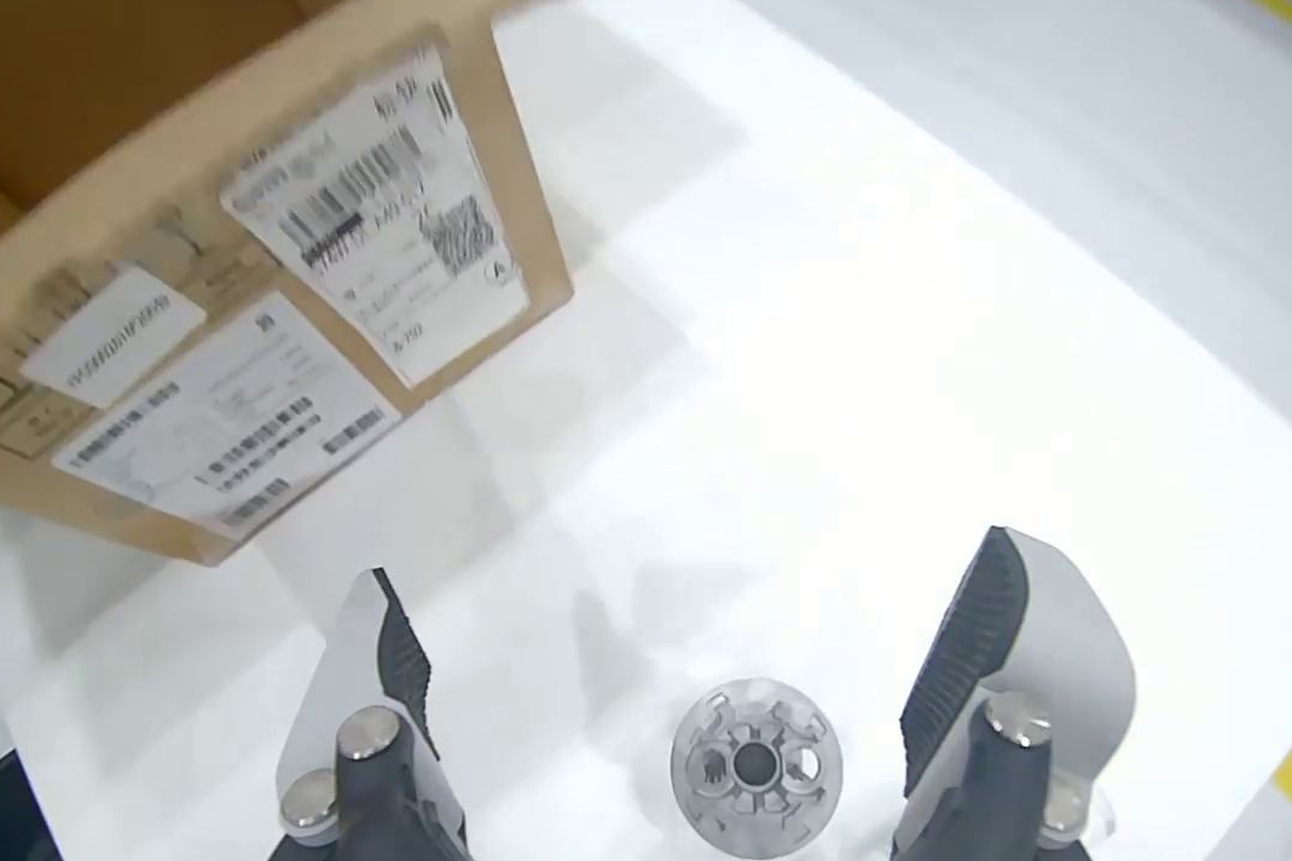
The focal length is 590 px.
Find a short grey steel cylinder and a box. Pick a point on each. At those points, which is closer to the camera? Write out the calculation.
Short grey steel cylinder: pixel (757, 757), depth ≈ 19.8 cm
Box: pixel (247, 203), depth ≈ 17.4 cm
Depths: 17.4 < 19.8
Closer to the camera: box
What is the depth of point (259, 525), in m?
0.278
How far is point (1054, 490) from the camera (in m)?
0.273
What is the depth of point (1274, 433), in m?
0.275
